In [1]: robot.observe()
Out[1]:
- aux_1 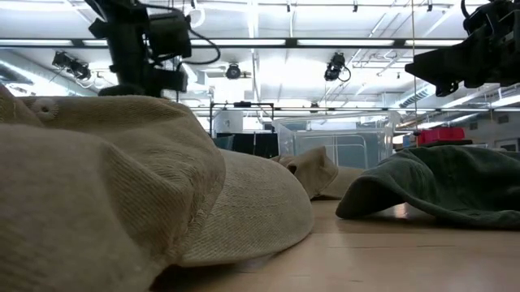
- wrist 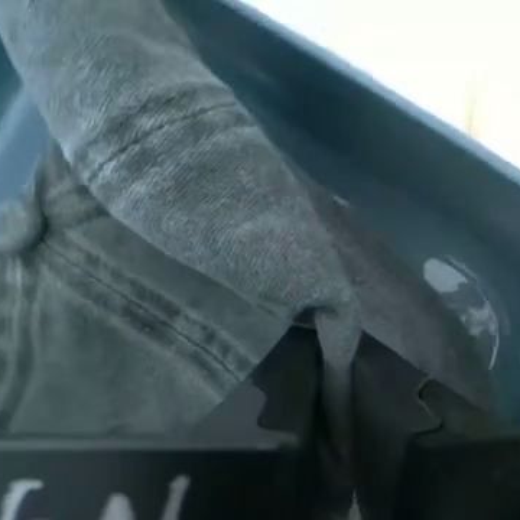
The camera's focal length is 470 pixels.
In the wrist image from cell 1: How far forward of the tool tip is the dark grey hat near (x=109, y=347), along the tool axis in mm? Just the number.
33

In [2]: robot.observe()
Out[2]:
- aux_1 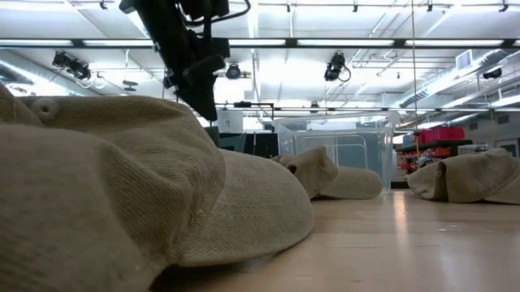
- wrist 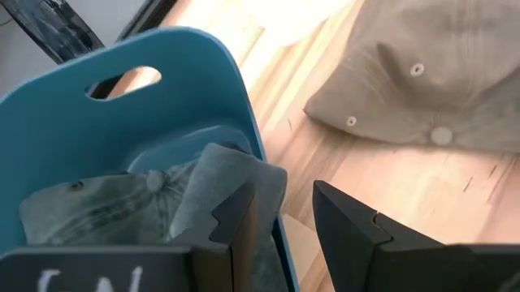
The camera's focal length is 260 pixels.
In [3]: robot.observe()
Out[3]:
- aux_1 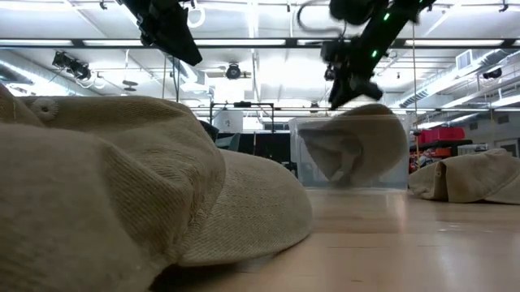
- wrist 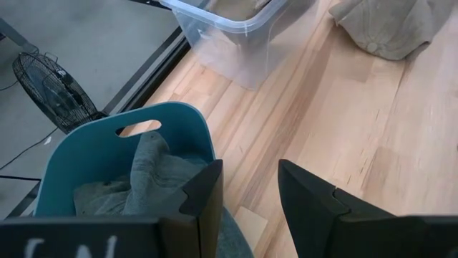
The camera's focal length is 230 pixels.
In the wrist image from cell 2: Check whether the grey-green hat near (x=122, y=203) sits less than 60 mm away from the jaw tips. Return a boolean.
False

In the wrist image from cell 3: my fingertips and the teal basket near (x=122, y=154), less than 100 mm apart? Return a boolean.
False

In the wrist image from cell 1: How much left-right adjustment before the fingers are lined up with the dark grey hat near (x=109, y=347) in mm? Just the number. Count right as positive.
-65

